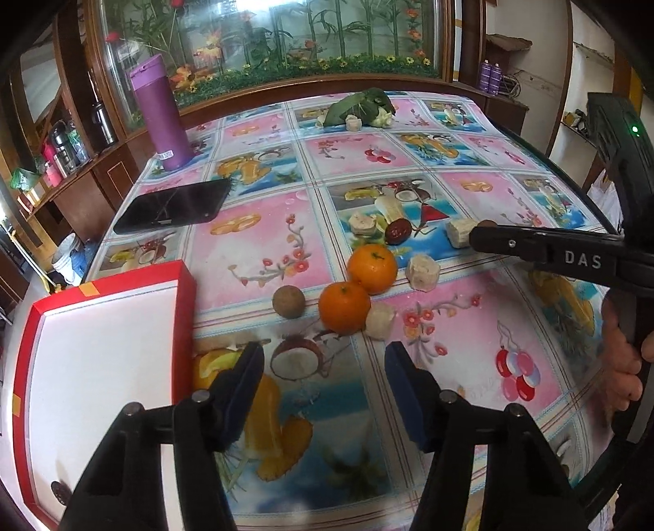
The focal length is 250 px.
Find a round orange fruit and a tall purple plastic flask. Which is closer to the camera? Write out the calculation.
Round orange fruit: at (371, 264), depth: about 16.3 cm
Tall purple plastic flask: at (175, 152), depth: about 34.1 cm
Compare the depths: 16.3 < 34.1
Closer to the camera: round orange fruit
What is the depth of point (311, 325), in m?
0.170
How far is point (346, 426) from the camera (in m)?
0.128
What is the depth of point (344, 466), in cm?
11.3
